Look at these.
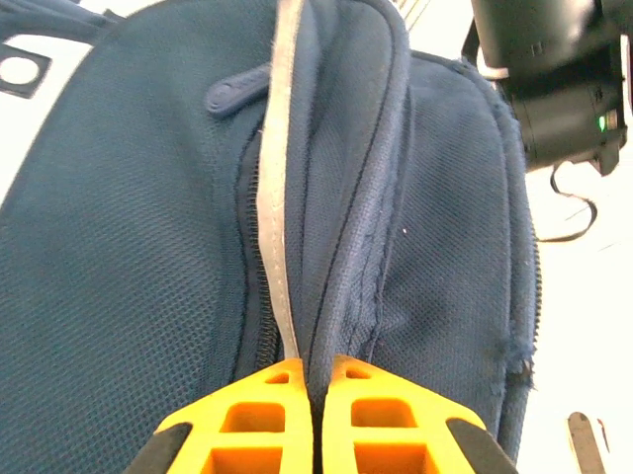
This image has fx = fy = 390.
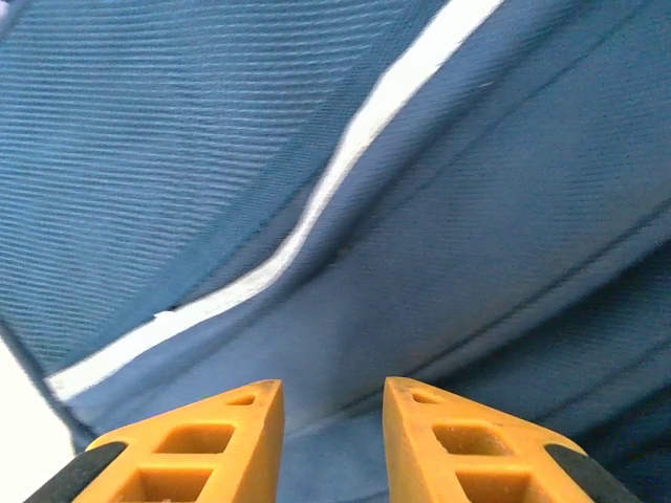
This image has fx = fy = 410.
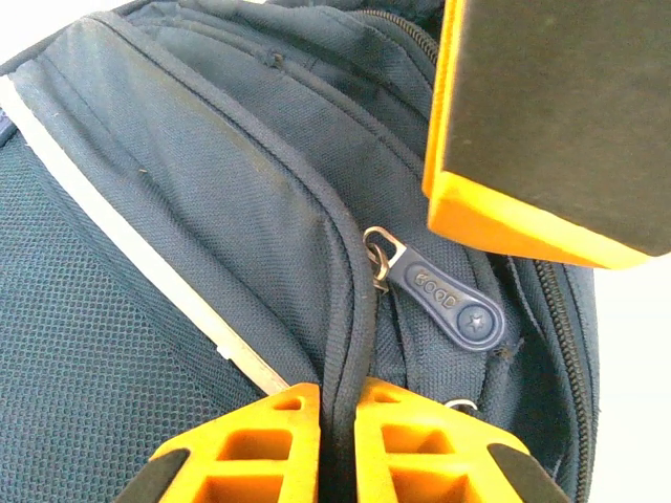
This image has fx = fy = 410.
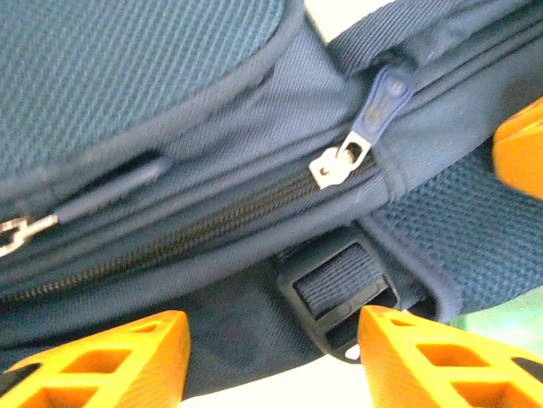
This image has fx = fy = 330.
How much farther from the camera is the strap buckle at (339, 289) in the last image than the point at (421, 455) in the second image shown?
4.4 cm

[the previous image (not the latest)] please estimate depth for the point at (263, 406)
~7.8 cm

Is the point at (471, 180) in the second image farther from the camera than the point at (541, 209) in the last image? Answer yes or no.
no

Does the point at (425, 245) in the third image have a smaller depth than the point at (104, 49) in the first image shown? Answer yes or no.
yes

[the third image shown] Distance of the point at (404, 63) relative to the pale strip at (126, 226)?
~10.0 cm

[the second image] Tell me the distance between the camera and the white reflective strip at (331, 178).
~9.5 cm

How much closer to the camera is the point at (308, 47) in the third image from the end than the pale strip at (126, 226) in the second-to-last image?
2.4 cm

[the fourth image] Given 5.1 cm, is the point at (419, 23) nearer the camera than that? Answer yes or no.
no

